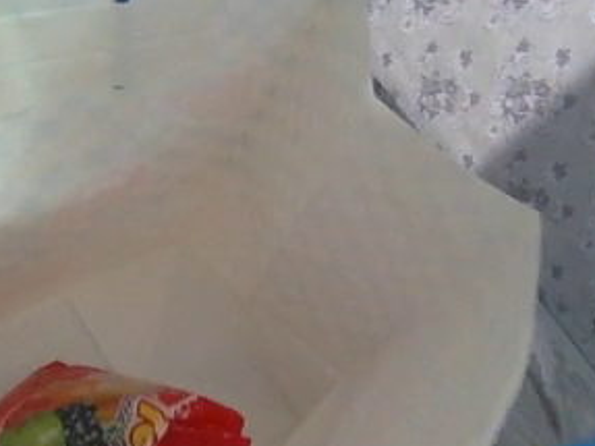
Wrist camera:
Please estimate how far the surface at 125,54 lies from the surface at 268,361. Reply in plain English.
In the real scene, the surface at 125,54 and the surface at 268,361 are separated by 0.271 metres, point to point.
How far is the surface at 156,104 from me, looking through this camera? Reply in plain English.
The depth of the surface at 156,104 is 0.351 metres.
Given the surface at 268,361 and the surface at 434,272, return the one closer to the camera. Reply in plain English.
Of the surface at 434,272 and the surface at 268,361, the one nearer the lens is the surface at 434,272.
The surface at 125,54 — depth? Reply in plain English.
The camera is separated from the surface at 125,54 by 0.315 metres.
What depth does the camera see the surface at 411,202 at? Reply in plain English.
Judging by eye, the surface at 411,202 is 0.342 metres from the camera.
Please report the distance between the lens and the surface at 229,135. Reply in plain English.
The estimated depth of the surface at 229,135 from the camera is 0.417 metres.
